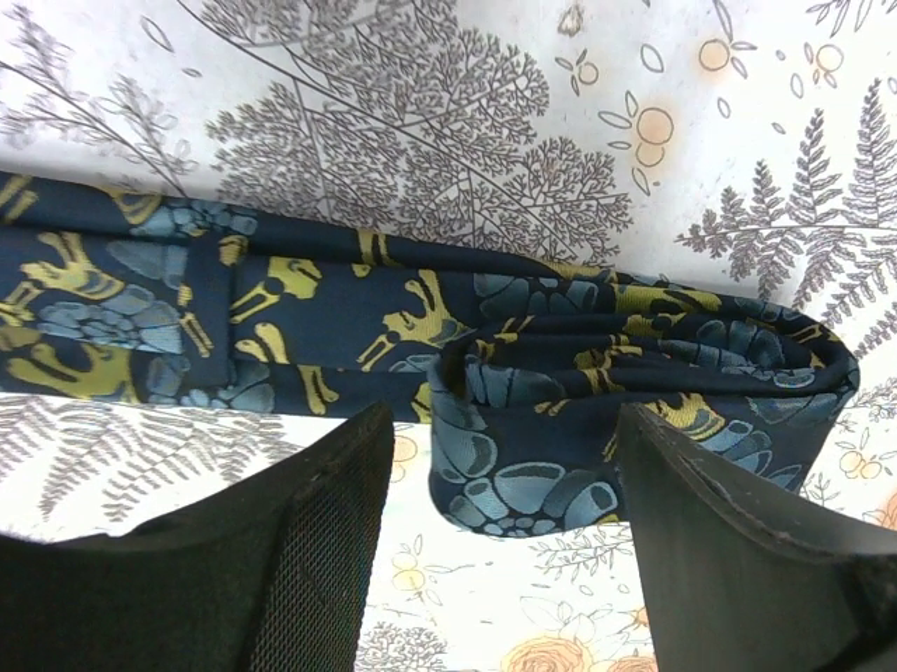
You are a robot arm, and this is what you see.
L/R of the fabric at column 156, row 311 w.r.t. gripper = left
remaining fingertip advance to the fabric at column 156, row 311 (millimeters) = 33
